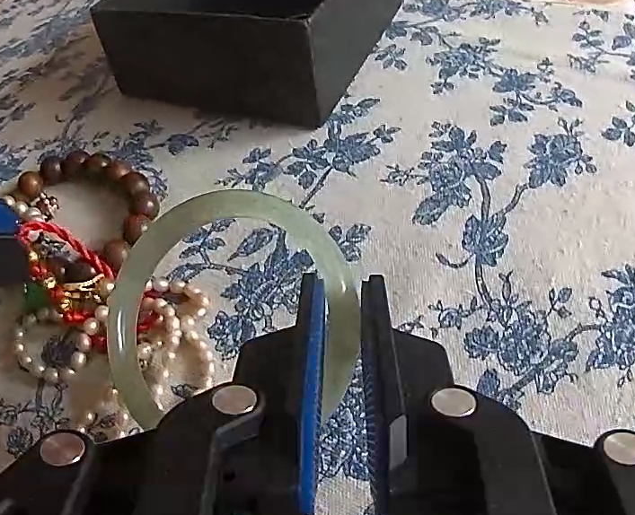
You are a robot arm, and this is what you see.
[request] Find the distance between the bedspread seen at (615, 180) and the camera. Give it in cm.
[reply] 20.4
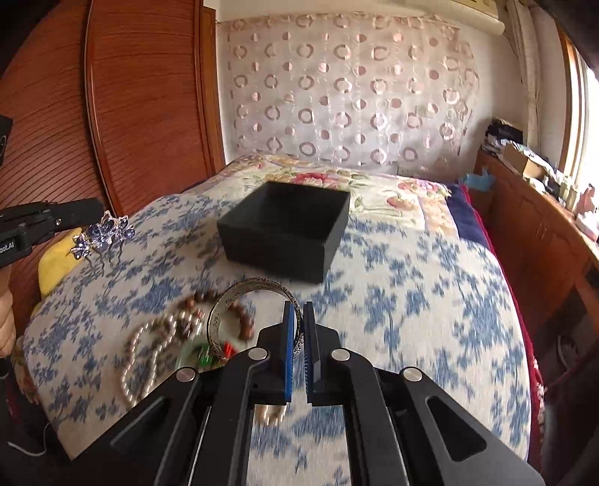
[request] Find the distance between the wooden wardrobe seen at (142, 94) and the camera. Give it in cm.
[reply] 66.7
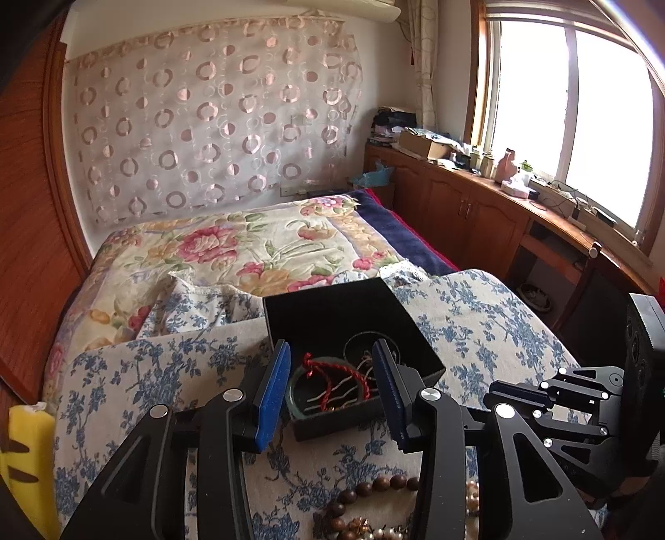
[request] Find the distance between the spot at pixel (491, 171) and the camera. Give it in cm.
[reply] 129.7
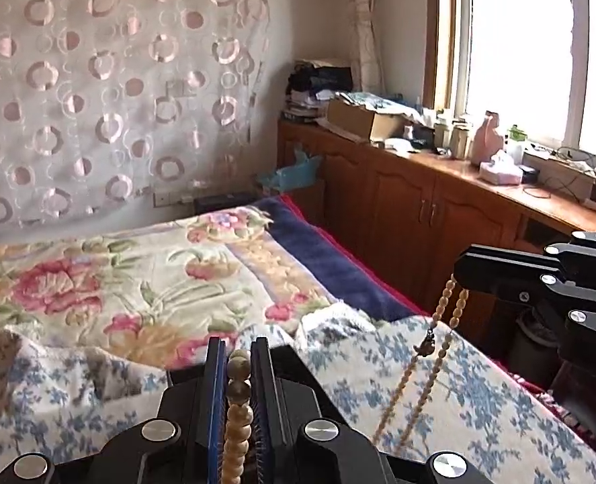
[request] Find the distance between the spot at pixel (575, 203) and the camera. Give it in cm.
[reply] 132.4
